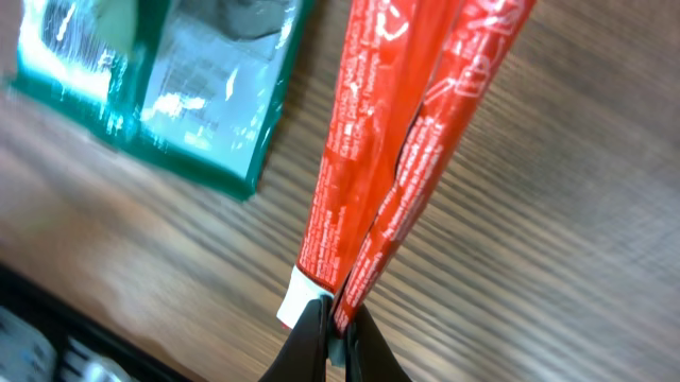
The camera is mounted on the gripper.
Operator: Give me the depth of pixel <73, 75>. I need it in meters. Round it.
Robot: 0.17 m.
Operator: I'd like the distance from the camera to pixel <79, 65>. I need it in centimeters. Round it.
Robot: 17 cm.
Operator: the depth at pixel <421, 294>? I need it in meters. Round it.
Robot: 0.18 m.
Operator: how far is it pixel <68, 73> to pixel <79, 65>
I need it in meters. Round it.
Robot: 0.01 m.
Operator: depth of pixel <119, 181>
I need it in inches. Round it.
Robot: 8 in.
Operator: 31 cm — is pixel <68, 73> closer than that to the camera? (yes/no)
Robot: Yes.
